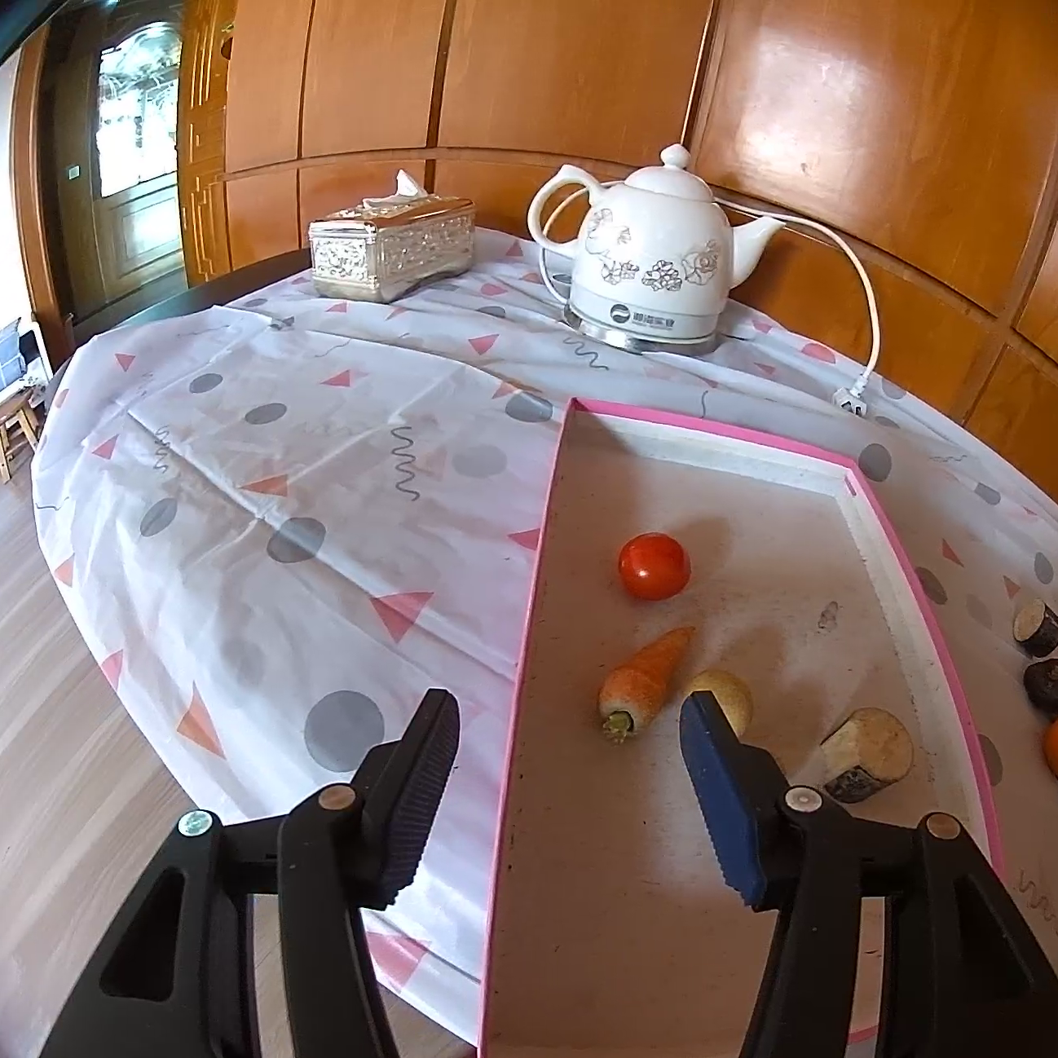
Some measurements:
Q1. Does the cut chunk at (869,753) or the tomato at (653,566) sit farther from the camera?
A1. The tomato.

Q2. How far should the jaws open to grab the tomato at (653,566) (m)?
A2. Approx. 0.030 m.

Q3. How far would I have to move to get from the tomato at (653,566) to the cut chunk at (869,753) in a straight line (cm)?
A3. Approx. 11.3 cm.

